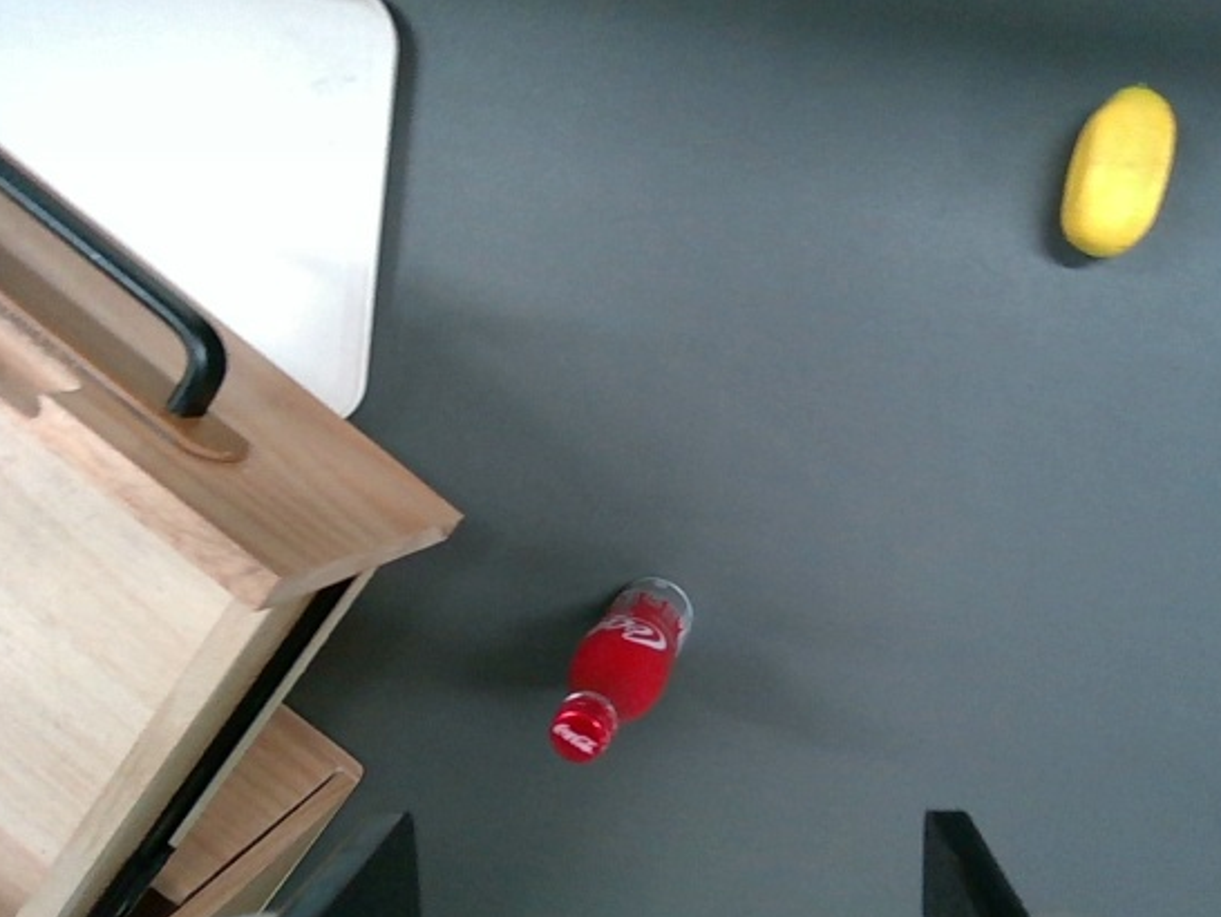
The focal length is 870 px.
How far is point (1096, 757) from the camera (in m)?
0.578
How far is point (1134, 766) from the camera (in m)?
0.577
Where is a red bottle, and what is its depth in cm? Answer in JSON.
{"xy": [622, 665], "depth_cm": 45.2}
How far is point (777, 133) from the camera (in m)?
0.517
